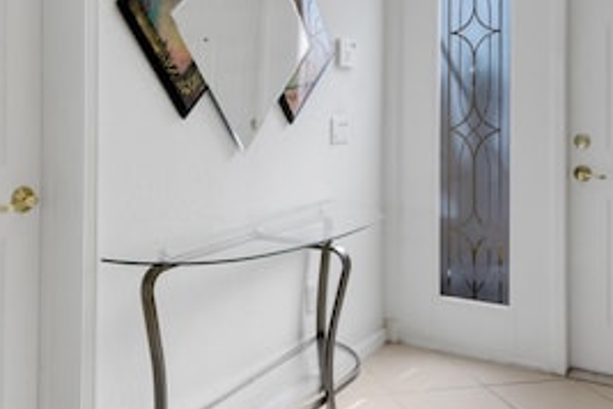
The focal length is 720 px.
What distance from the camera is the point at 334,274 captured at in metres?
3.11

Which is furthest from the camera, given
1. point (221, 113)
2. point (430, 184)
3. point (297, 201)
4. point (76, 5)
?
point (430, 184)

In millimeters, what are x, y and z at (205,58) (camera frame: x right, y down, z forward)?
(-320, -461, 2207)

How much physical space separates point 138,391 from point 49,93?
89 centimetres

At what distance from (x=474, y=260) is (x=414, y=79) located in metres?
0.88

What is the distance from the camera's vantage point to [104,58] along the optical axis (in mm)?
1856

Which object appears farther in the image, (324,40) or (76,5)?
(324,40)

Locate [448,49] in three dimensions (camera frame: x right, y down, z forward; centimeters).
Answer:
(66, -74, 335)

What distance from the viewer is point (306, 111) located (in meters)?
2.82

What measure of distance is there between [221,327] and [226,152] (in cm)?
57

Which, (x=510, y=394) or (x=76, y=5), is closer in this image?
(x=76, y=5)

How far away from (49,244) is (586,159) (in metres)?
2.29

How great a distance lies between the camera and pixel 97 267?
1914mm

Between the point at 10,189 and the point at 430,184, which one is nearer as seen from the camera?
the point at 10,189

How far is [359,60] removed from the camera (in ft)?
10.5

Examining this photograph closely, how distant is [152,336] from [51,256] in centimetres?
35

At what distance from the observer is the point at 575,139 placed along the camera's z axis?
3.17m

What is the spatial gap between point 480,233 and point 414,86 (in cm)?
74

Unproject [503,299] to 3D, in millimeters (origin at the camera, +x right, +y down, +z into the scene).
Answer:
(870, 405, 3357)

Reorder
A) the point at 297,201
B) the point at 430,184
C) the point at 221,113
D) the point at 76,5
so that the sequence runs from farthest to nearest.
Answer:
the point at 430,184, the point at 297,201, the point at 221,113, the point at 76,5

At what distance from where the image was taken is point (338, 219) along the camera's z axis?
2.70 m

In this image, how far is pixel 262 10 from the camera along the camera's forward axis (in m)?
2.46

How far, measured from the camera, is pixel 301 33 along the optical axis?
2.69m
